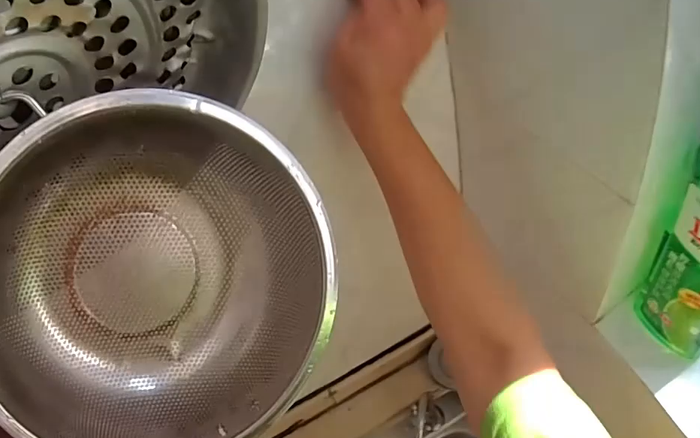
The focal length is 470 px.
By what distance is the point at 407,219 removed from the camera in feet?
1.09

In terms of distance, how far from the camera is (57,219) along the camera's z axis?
219 mm

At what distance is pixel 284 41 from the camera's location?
0.35 m

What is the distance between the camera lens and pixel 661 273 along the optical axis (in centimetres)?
33.0

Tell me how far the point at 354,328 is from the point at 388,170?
0.31 meters

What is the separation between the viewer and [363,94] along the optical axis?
32.6 cm

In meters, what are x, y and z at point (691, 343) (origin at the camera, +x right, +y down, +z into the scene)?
(0.317, 0.092, 0.325)

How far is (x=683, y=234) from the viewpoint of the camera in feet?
0.94

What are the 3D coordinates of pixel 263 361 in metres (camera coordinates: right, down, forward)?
(-0.050, 0.083, 0.259)

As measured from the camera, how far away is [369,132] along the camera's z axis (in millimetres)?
335

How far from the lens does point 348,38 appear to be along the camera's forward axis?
319 millimetres

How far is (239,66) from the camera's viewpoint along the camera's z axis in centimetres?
23.3

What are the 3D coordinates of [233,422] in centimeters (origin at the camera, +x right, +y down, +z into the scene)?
(-6.5, 11.5, 23.8)
